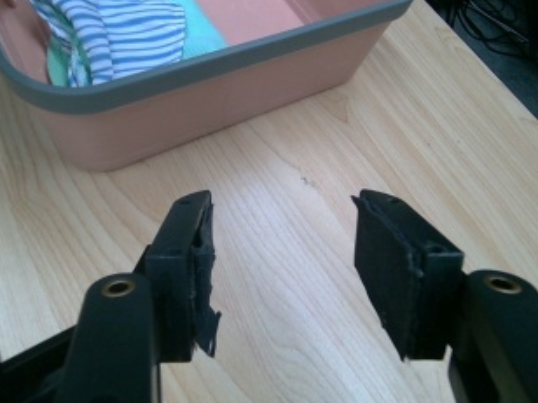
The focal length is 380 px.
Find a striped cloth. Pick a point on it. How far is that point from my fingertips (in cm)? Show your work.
Where the fingertips would meet: at (282, 222), depth ~ 11.2 cm
Striped cloth: at (117, 27), depth ~ 26.6 cm
Forward = object depth - fingertip depth = 26.6 - 11.2 = 15.4 cm
Right of the fingertips ~ -10.3 cm
Down from the fingertips ~ -12.6 cm
Total distance = sqrt(forward**2 + right**2 + down**2) = sqrt(15.4**2 + (-10.3)**2 + (-12.6)**2) = 22.4 cm
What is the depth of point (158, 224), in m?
0.241
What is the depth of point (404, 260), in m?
0.075
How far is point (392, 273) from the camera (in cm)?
8.1
